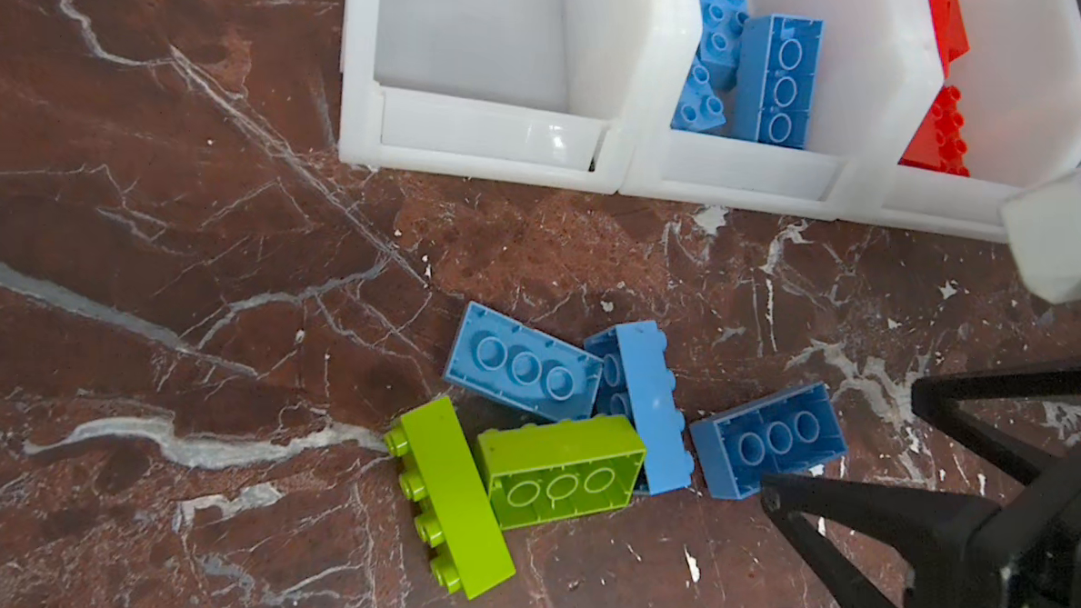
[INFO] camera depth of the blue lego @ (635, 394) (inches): 9.6
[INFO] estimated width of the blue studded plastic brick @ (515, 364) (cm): 3.2
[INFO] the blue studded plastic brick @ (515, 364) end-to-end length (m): 0.064
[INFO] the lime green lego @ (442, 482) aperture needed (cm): 2.4
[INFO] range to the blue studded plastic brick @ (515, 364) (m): 0.254
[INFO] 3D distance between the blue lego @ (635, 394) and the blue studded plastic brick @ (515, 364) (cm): 5.0
